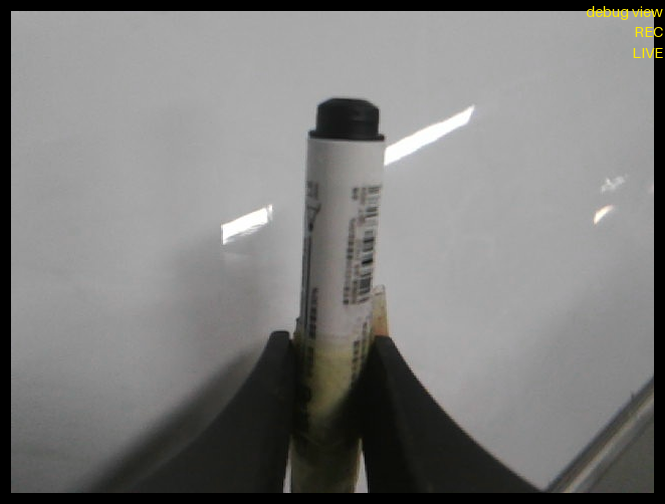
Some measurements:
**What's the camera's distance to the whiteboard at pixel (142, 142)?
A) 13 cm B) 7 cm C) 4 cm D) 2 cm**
A)

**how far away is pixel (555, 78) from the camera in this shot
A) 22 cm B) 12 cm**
A)

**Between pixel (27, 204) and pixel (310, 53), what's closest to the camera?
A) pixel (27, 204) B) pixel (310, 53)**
A)

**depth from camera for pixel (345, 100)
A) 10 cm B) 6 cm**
A)

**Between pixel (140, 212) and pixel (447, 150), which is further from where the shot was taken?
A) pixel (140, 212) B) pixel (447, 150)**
B)

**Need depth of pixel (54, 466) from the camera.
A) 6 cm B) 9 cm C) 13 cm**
C)

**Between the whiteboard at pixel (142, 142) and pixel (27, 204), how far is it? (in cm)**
3 cm

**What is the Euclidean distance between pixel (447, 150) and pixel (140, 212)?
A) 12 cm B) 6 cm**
A)

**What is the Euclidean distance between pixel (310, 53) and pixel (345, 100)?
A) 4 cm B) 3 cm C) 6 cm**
C)

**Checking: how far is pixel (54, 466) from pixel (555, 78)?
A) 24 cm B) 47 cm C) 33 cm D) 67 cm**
A)

